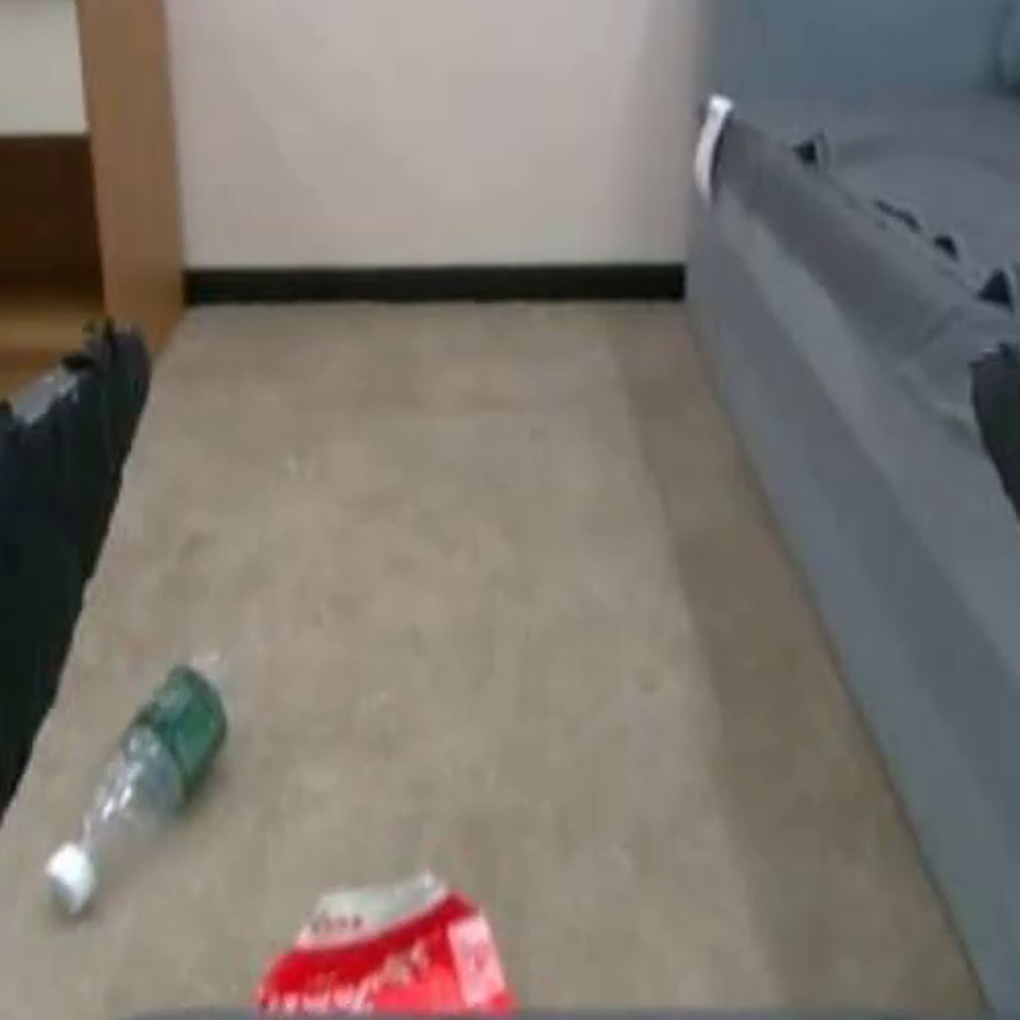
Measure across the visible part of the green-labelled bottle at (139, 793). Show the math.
Physical size ≈ 5.9 cm
Opposite edges: (104, 770), (176, 818)
Apparent size = √((176 − 104)² + (818 − 770)²) = 87 px
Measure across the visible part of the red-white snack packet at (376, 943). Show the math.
Physical size ≈ 12.4 cm
Opposite edges: (293, 943), (496, 943)
Apparent size = 496 − 293 = 203 px
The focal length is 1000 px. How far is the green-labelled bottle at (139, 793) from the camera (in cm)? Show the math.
Depth = focal length × physical size / apparent size = 1000 × 5.9 / 87 = 67.8 cm
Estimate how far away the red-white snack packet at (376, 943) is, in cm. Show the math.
Depth = focal length × physical size / apparent size = 1000 × 12.4 / 203 = 61.1 cm
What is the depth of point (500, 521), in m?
1.089
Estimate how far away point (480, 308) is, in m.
1.606
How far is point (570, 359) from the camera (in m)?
1.435
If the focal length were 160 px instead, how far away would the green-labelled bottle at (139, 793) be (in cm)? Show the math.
Depth = focal length × physical size / apparent size = 160 × 5.9 / 87 = 10.9 cm
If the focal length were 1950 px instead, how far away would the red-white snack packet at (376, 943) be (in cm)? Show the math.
Depth = focal length × physical size / apparent size = 1950 × 12.4 / 203 = 119.1 cm
